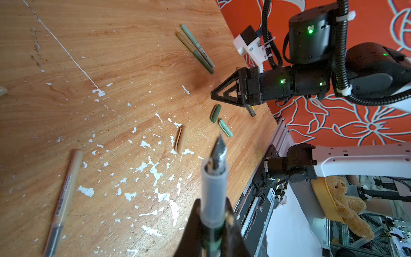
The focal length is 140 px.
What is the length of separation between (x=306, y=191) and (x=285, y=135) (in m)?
0.249

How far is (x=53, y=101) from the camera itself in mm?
200

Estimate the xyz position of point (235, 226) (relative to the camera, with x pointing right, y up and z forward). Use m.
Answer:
(0.012, -0.043, 0.064)

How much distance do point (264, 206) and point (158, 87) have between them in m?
0.432

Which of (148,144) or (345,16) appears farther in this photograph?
(148,144)

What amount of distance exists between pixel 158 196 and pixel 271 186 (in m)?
0.365

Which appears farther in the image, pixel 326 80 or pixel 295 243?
pixel 295 243

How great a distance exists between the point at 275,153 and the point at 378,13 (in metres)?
0.496

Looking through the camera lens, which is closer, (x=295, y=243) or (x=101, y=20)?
(x=101, y=20)

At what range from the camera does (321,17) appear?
0.630ft

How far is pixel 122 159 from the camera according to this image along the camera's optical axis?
9.23 inches

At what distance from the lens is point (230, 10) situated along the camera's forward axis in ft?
2.108

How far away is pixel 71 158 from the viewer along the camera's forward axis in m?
0.196

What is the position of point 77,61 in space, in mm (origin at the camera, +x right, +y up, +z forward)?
(-210, 92, 230)

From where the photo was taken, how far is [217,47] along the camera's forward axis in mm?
506

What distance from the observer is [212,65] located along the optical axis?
44.6cm

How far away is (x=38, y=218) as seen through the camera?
0.167 meters
